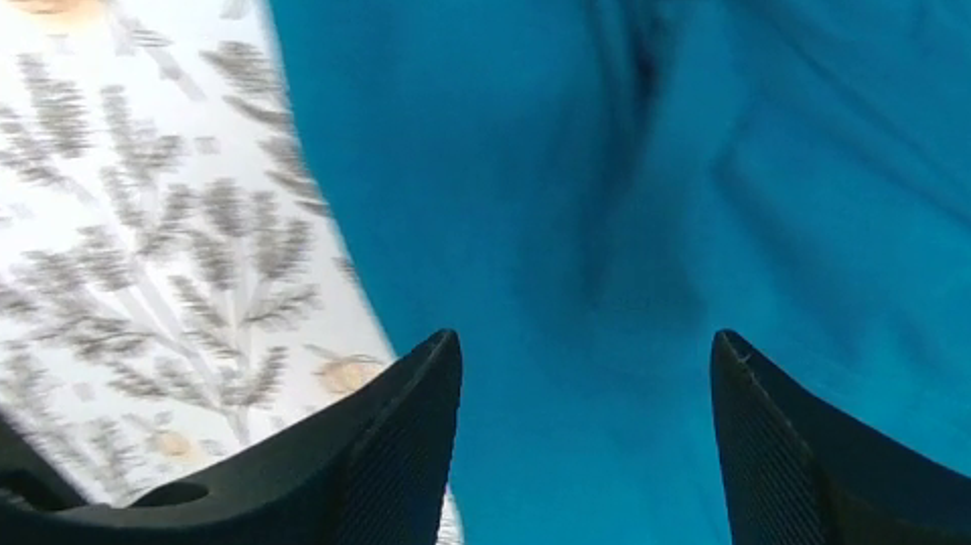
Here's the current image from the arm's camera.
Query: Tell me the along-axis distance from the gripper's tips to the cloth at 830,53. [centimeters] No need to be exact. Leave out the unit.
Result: 4
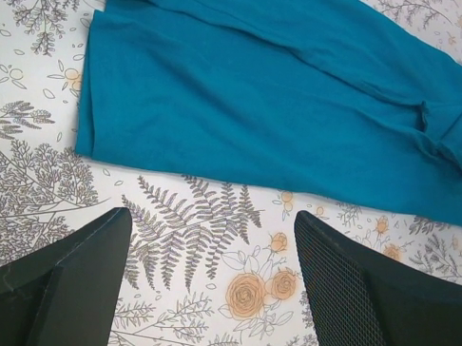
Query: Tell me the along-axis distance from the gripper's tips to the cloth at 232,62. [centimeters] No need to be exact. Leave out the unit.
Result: 21
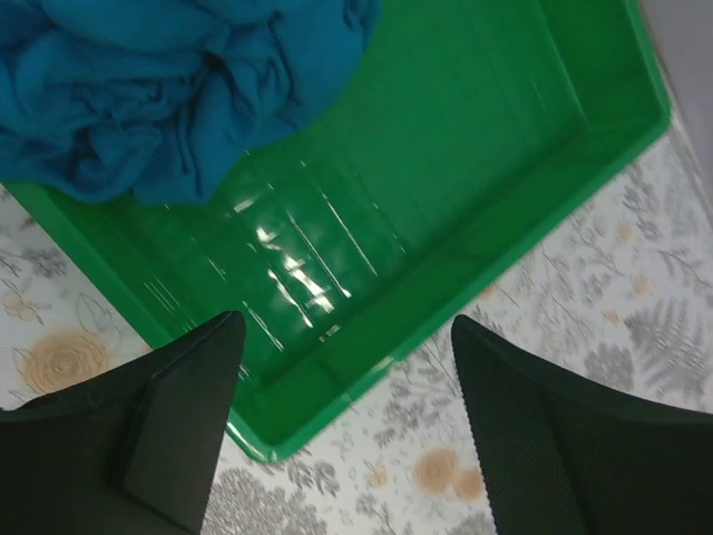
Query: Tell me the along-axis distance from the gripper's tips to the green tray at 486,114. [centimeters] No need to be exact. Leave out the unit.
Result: 22
